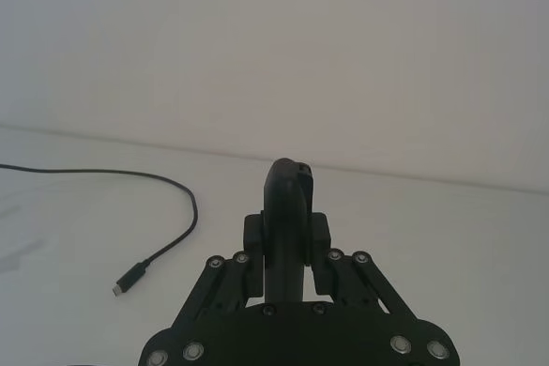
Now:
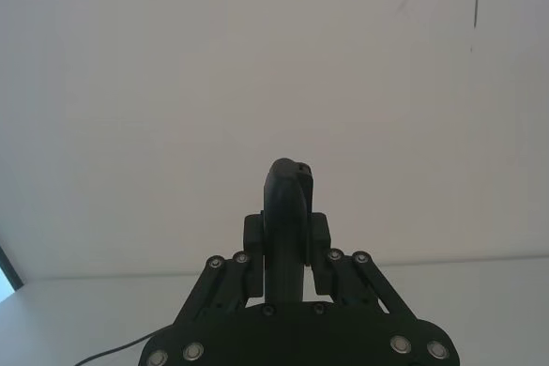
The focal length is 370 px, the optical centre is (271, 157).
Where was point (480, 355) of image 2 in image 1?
[414, 240]
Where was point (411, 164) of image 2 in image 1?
[392, 66]
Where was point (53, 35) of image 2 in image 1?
out of view
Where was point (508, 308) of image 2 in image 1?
[442, 213]
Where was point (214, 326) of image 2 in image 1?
on the gripper
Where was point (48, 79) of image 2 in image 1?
out of view
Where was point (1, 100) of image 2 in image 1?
out of view
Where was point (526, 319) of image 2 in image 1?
[456, 222]
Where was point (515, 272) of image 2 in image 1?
[452, 191]
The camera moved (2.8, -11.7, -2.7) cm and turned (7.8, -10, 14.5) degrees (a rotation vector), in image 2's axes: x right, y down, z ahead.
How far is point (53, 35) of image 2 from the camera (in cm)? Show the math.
Same point in image 1: out of view, so can't triangulate
Depth by eye ~ 54.8 cm
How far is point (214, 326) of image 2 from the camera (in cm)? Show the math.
Same point in image 1: it moves with the camera, so can't triangulate
Depth by eye ~ 10.8 cm
